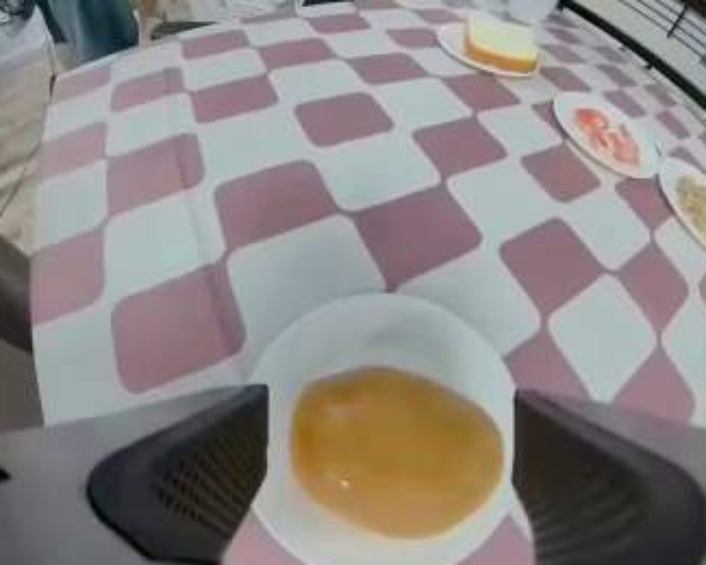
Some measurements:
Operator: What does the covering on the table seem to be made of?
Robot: It seems to be made of cloth or a thin, flexible plastic.
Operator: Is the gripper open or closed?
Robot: It is open.
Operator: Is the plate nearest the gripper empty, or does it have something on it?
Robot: It has a smooth, glossy orange-brown item on it.
Operator: Would you say point (498, 9) or the small white plate at (374, 333) is farther from the camera? Format: JSON
Robot: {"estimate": "point (498, 9)"}
Operator: Camera distance of point (585, 372) in cm? No need to be exact. Format: JSON
Robot: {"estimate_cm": 20}
